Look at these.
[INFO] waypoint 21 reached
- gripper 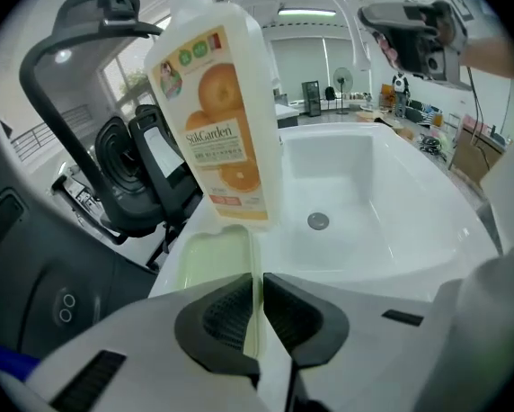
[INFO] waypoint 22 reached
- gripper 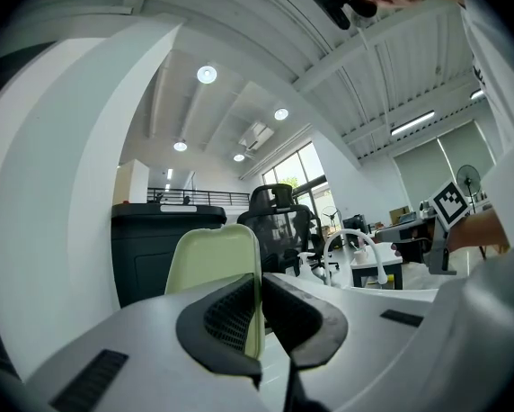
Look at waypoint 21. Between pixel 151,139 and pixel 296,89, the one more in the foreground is pixel 151,139.
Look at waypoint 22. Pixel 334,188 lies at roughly 460.4 centimeters from the camera.
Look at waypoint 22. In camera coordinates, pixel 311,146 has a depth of 557.3 centimeters.
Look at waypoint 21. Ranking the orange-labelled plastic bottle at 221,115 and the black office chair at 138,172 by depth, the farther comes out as the black office chair.
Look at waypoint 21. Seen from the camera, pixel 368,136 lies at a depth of 31.7 centimeters.
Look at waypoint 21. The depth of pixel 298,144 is 38.9 centimeters.
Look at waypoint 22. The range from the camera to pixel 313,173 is 552.8 centimeters.
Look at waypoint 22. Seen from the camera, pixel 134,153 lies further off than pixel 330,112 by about 256.0 centimeters.
